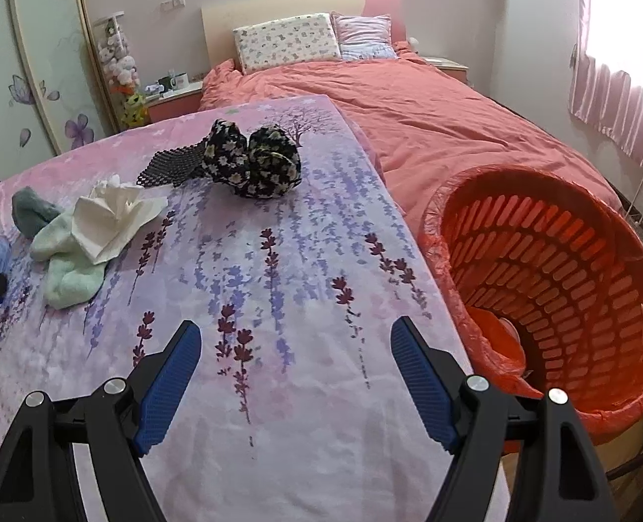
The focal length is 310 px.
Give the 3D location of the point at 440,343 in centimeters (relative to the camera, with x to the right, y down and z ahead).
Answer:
(6.4, 4.4, 15.0)

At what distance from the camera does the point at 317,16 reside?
1624 mm

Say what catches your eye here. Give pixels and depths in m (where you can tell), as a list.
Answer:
- red slatted basket (561, 269)
- orange-covered bed (422, 120): 1.017 m

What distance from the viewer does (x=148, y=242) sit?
210 mm

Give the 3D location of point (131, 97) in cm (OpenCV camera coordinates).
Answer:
(-135.2, -117.2, 166.0)

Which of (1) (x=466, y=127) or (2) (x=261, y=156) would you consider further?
(1) (x=466, y=127)

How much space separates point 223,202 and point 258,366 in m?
0.15

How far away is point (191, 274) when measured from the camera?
0.19 metres

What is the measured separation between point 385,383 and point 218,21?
2.35 metres

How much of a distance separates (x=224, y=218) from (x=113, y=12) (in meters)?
2.50

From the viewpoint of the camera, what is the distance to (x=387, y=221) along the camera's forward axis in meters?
0.22

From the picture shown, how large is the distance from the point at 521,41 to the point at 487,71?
54.8cm

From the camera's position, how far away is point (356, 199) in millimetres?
236

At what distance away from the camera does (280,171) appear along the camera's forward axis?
223 millimetres

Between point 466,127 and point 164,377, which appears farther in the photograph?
point 466,127

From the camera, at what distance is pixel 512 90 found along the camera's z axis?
2194 millimetres

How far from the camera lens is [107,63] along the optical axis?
141.4 cm

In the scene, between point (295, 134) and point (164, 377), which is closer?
point (164, 377)
